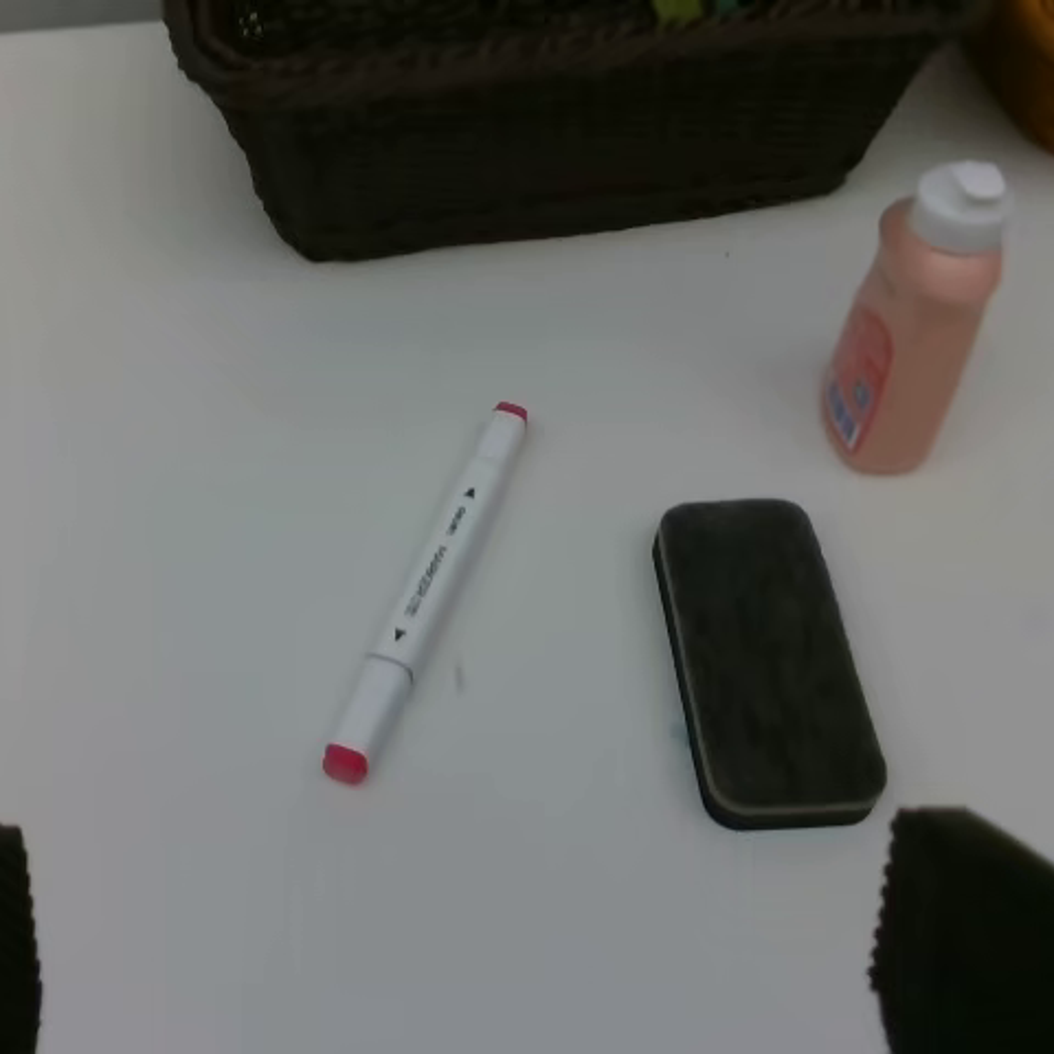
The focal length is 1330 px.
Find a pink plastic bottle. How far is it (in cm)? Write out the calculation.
Pixel: (927, 286)
Edges: (857, 293), (975, 335)
Size in the image = √((975 − 857)² + (335 − 293)²) = 125 px
True size ≈ 4.1 cm
Distance = focal length × true size / size in the image = 1330 × 4.1 / 125 = 43.6 cm
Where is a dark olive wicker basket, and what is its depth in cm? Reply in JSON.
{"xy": [503, 121], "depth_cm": 46.9}
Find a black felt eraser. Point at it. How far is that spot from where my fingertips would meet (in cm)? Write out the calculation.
Where the fingertips would meet: pixel (452, 861), depth ≈ 12.4 cm
Black felt eraser: pixel (787, 756), depth ≈ 38.0 cm
Forward = object depth − fingertip depth = 38.0 − 12.4 = 25.6 cm
Right of the fingertips ≈ 10.2 cm
Down from the fingertips ≈ 3.2 cm
Total distance = √(forward² + right² + down²) = √(25.6² + 10.2² + 3.2²) = 27.7 cm
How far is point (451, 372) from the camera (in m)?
0.492
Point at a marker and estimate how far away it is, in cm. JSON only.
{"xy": [396, 659], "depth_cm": 40.3}
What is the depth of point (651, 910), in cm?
37.0
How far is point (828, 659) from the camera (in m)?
0.399
